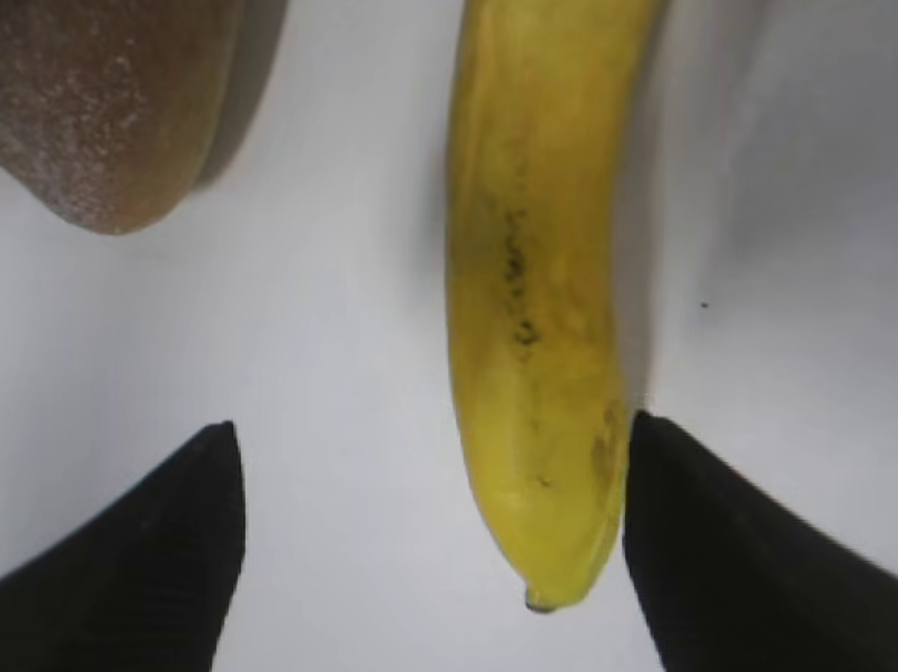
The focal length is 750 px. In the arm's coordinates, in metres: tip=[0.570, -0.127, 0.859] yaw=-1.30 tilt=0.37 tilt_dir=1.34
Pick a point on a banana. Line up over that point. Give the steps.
Banana: pixel (543, 284)
Spot straight below the gripper: (479, 405)
Gap right in the image ≈ 0.012 m
Gap up in the image ≈ 0.027 m
Image right, in the arm's axes = (cos(yaw), sin(yaw)) = (cos(-1.30), sin(-1.30)) = (0.267, -0.964)
Image up, in the arm's axes = (-sin(yaw), cos(yaw)) = (0.964, 0.267)
Move = gap right * image right + gap up * image up = 0.012 * (0.267, -0.964) + 0.027 * (0.964, 0.267) = (0.029, -0.004) m
Goal = tip + move = (0.570, -0.127) + (0.029, -0.004) = (0.599, -0.131) m
Length of the move = sqrt(0.029^2 + (-0.004)^2) = 0.029 m
Lined up to begin with (within 0.02 m)? 0.029 >= 0.02, so no
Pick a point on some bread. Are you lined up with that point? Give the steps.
Bread: pixel (102, 102)
Spot straight below the gripper: (479, 405)
Gap right in the image ≈ -0.072 m
Gap up in the image ≈ 0.058 m
Image right, in the arm's axes = (cos(yaw), sin(yaw)) = (cos(-1.30), sin(-1.30)) = (0.267, -0.964)
Image up, in the arm's axes = (-sin(yaw), cos(yaw)) = (0.964, 0.267)
Move = gap right * image right + gap up * image up = -0.072 * (0.267, -0.964) + 0.058 * (0.964, 0.267) = (0.037, 0.085) m
Goal = tip + move = (0.570, -0.127) + (0.037, 0.085) = (0.607, -0.042) m
Length of the move = sqrt(0.037^2 + 0.085^2) = 0.093 m
Lined up (within 0.02 m)? 0.093 >= 0.02, so no
